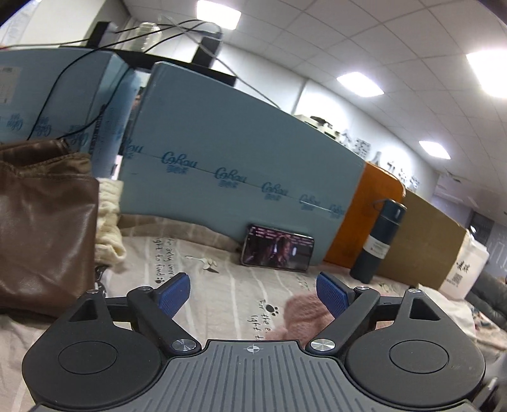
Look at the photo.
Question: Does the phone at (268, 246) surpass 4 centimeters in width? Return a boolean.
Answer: True

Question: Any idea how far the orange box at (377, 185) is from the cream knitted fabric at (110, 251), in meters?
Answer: 0.575

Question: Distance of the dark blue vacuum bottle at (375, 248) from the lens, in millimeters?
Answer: 532

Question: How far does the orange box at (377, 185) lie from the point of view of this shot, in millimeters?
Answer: 534

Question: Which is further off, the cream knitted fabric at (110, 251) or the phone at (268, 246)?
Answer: phone

